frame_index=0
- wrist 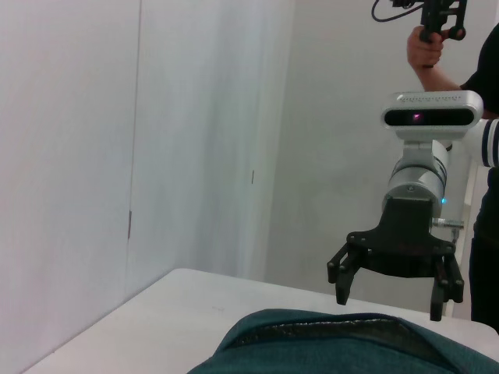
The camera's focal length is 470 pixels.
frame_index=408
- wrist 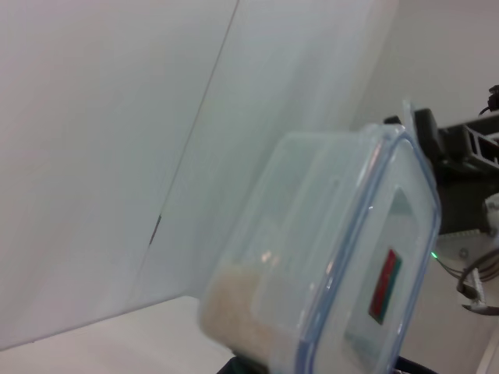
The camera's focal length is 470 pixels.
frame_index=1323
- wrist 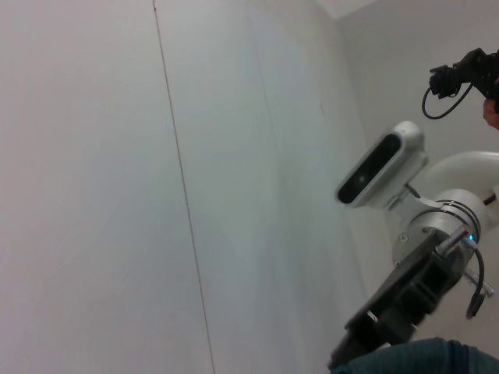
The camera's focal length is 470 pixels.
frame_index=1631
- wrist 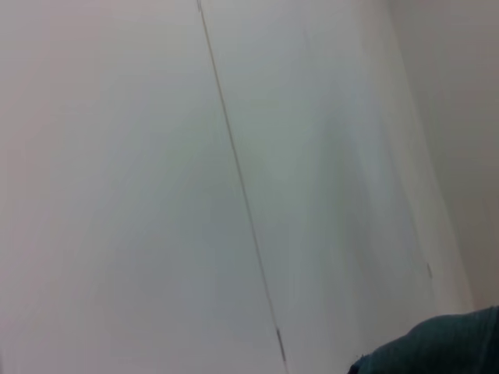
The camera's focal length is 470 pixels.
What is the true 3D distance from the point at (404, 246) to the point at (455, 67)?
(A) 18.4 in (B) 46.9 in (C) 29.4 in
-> (C) 29.4 in
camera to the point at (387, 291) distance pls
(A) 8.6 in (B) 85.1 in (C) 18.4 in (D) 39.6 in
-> (D) 39.6 in
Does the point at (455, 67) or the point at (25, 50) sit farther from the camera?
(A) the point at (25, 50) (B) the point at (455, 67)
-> (B) the point at (455, 67)
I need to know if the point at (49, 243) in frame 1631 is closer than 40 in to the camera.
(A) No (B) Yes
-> (B) Yes
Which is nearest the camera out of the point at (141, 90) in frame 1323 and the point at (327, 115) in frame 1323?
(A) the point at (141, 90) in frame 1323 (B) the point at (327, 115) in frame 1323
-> (A) the point at (141, 90) in frame 1323
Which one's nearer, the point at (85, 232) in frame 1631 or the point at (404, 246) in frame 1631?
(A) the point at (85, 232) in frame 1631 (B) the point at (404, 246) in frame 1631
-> (A) the point at (85, 232) in frame 1631
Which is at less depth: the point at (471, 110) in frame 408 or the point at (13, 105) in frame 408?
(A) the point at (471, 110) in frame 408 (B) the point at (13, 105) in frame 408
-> (B) the point at (13, 105) in frame 408
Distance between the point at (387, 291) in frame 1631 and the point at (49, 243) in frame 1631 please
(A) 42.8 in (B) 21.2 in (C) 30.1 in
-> (C) 30.1 in
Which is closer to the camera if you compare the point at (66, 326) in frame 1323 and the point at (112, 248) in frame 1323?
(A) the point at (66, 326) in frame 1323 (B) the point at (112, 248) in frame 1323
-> (A) the point at (66, 326) in frame 1323
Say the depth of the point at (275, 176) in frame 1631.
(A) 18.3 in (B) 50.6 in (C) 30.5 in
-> (C) 30.5 in
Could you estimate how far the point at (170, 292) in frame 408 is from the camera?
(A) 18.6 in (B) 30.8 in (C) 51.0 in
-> (B) 30.8 in
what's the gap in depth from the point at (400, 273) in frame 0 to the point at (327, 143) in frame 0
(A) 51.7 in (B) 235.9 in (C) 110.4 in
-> (A) 51.7 in
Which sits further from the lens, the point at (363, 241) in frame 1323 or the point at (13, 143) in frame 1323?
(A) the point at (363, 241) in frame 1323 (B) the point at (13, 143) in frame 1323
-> (A) the point at (363, 241) in frame 1323
